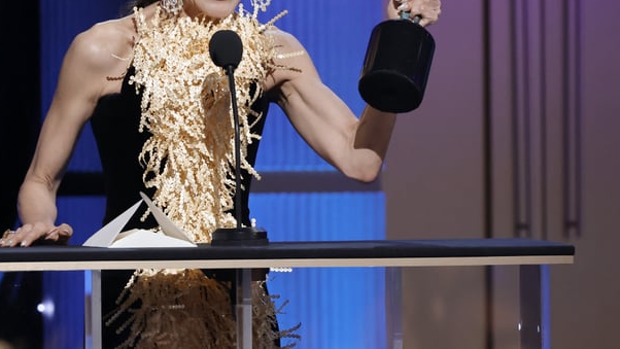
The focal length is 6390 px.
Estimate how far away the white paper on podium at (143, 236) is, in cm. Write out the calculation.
Endpoints: (83, 246), (195, 244)
Real size ≈ 17.3 cm
Apparent size = √((195 - 83)² + (246 - 244)²) = 112 px
Depth = focal length × real size / apparent size = 6390 × 17.3 / 112 = 987.0 cm
